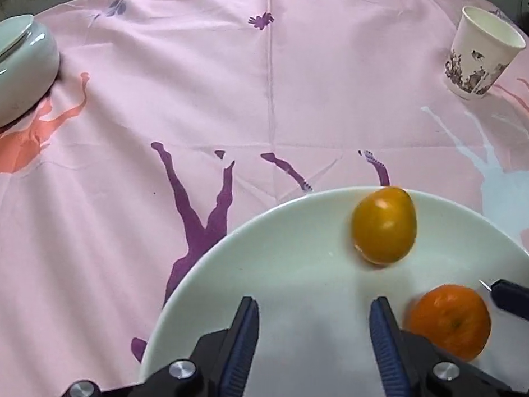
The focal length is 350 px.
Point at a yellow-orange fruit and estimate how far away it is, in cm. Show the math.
Pixel: (384, 226)
Endpoints: (370, 192), (398, 261)
Span in the image = sqrt((398 - 370)^2 + (261 - 192)^2) = 74 px
Physical span: about 4.1 cm
Distance from the camera = focal length * physical span / span in the image = 350 * 4.1 / 74 = 19.4 cm
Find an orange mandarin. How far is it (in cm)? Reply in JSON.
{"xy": [451, 322], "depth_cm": 16.2}
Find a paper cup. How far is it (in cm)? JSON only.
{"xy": [481, 52], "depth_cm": 27.0}
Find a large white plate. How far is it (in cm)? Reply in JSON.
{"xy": [290, 254], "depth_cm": 18.9}
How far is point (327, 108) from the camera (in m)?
0.286
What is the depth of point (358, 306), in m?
0.193
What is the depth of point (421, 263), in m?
0.205
